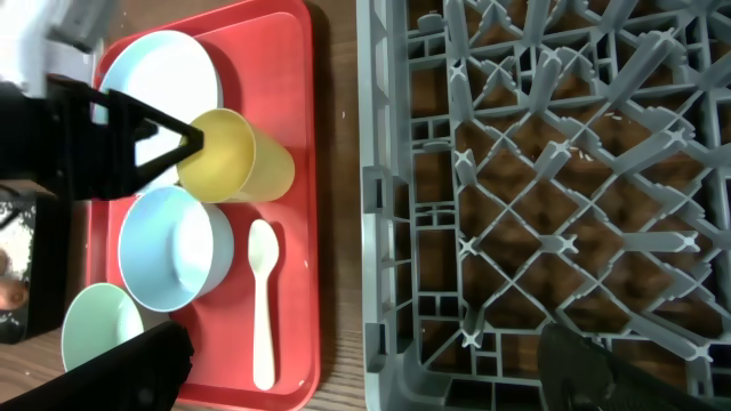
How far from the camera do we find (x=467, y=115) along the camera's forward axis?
0.29m

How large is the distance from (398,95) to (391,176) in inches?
2.75

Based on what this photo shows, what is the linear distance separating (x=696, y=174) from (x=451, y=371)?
0.22 metres

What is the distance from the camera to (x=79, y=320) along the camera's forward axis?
15.58 inches

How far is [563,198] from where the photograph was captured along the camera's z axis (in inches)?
10.94

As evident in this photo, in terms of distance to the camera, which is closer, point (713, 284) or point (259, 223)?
point (713, 284)

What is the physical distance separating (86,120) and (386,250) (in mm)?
196

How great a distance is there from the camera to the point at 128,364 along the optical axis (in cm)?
7.1

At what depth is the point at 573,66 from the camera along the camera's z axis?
0.27 metres

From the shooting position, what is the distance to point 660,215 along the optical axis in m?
0.25

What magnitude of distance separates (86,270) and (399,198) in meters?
0.41

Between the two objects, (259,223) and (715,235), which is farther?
(259,223)

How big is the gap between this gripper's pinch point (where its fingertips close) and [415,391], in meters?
0.19

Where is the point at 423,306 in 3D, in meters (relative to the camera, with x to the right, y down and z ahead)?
(0.049, 0.082, 0.299)

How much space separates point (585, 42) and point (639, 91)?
54mm

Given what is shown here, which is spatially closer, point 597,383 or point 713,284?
point 597,383

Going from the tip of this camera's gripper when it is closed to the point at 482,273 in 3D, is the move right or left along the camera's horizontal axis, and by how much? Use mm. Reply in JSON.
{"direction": "right", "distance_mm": 95}

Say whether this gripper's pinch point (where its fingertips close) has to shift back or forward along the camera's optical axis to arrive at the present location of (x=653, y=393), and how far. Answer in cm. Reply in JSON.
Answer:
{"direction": "back", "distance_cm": 3.5}

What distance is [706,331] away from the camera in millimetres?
243

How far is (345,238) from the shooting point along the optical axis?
0.34 metres

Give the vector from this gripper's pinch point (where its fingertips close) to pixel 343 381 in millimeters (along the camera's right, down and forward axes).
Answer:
(-16, 122, 231)

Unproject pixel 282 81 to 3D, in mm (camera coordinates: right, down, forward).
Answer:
(-80, -124, 374)

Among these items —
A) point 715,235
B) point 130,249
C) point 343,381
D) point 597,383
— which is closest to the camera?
point 597,383

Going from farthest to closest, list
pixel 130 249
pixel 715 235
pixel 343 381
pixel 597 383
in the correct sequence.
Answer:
pixel 130 249 → pixel 343 381 → pixel 715 235 → pixel 597 383

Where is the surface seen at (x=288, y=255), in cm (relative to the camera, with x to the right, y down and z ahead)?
(-7.0, 4.8, 35.3)

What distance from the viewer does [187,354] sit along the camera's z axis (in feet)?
0.31

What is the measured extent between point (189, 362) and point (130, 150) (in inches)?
7.18
